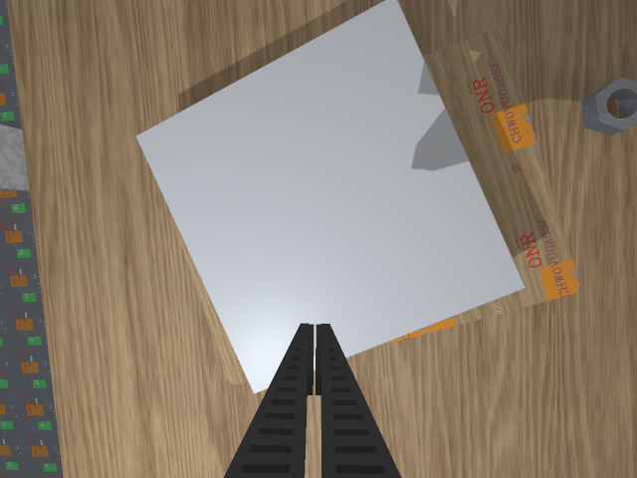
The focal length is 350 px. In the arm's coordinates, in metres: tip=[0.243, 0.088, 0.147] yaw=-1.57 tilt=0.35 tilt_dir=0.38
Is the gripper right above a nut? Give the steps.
Nut: at (599, 113)
Spot straight below the gripper: (335, 281)
Error right in the picture ~ 0.215 m
Error up in the picture ~ 0.141 m
Picture right, in the arm's axes = (cos(yaw), sin(yaw)) = (cos(-1.57), sin(-1.57)) = (0.001, -1.000)
Picture up, in the arm's axes = (-sin(yaw), cos(yaw)) = (1.000, 0.001)
Move = error right * picture right + error up * picture up = 0.215 * (0.001, -1.000) + 0.141 * (1.000, 0.001) = (0.141, -0.215) m
Goal = tip + move = (0.243, 0.088) + (0.141, -0.215) = (0.384, -0.127) m
Distance to move = sqrt(0.141**2 + (-0.215)**2) = 0.257 m
Lined up (within 0.02 m)? 0.257 >= 0.02, so no
